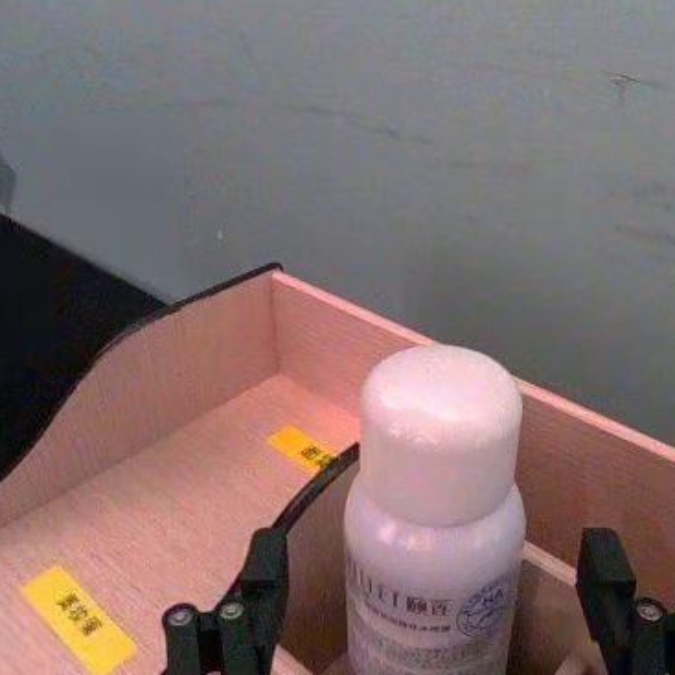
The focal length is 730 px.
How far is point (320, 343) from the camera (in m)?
0.32
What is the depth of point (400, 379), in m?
0.15
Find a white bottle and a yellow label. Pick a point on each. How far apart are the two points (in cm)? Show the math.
White bottle: at (434, 523), depth ≈ 15.6 cm
Yellow label: at (67, 607), depth ≈ 23.2 cm
Offset in the image plane ≈ 12.5 cm
Depth offset = 23.2 - 15.6 = 7.6 cm
Total distance = √(offset in the image plane² + depth offset²) = √(12.5² + 7.6²) = 14.6 cm
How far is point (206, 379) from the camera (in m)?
0.31
